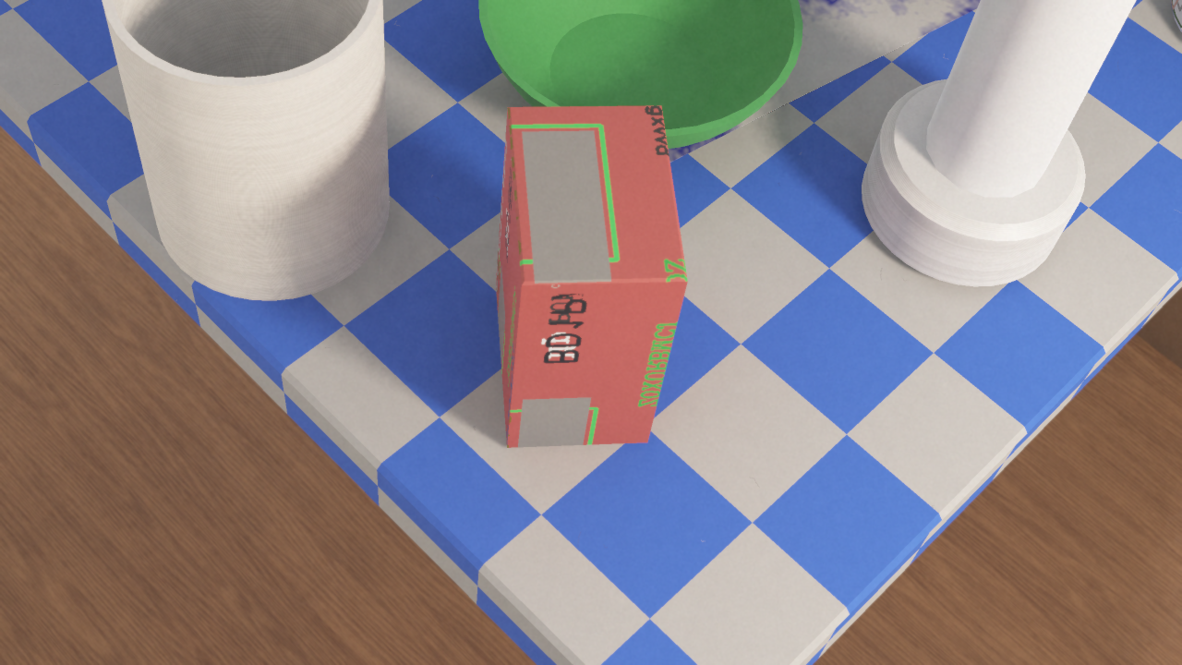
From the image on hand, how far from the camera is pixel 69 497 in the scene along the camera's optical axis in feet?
4.113

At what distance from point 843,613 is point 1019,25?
7.30 inches

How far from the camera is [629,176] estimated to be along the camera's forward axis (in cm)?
44.0

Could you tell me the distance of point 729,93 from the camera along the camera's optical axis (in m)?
0.572

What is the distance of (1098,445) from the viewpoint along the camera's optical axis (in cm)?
136.7

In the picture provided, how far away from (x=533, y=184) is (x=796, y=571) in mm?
148

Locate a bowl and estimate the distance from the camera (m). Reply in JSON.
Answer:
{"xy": [648, 55], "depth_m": 0.586}

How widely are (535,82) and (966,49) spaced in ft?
0.515

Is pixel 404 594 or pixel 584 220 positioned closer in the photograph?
pixel 584 220

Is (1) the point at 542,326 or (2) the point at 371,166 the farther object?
(2) the point at 371,166

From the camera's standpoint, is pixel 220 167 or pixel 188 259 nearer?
pixel 220 167

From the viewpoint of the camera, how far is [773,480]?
19.57 inches

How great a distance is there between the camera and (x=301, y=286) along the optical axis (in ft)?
1.687

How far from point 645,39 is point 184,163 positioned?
201 millimetres

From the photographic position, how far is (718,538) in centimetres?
48.4

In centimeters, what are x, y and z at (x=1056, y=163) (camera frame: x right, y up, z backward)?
(16.1, 5.8, -53.4)

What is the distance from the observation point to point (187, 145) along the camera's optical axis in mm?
454

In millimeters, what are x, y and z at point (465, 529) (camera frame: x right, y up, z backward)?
(-39, -61, -478)
